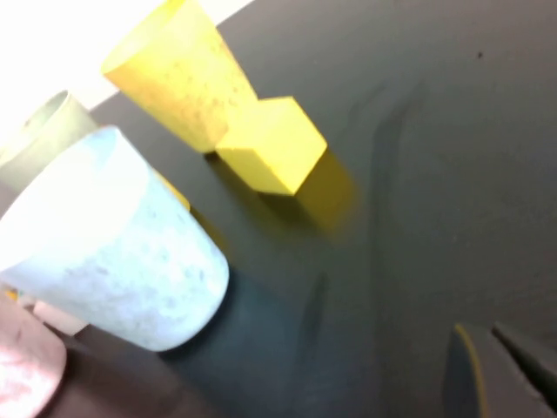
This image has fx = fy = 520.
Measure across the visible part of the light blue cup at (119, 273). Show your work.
True span ≈ 10.3 cm
Opposite edges: (35, 178), (182, 343)
Span in the image = sqrt((182 - 35)^2 + (343 - 178)^2) = 221 px
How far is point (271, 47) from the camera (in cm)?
41.5
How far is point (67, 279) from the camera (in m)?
0.192
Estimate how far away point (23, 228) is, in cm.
23.7
